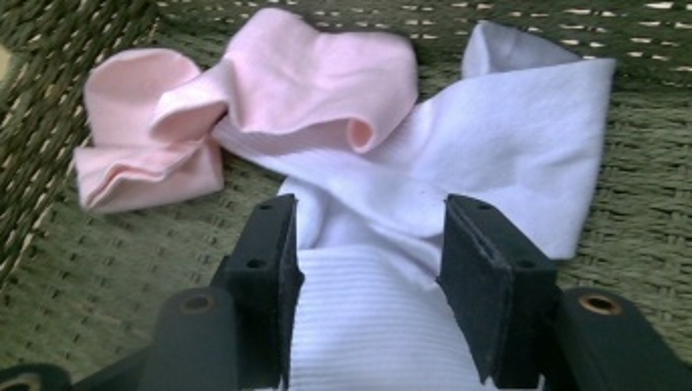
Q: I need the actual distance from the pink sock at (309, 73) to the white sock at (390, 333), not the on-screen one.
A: 13.3 cm
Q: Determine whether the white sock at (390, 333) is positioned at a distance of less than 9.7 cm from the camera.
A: No
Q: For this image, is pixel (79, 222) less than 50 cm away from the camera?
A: Yes
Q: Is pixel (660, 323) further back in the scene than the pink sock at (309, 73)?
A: No
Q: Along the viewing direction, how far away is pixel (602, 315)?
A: 6.6 cm
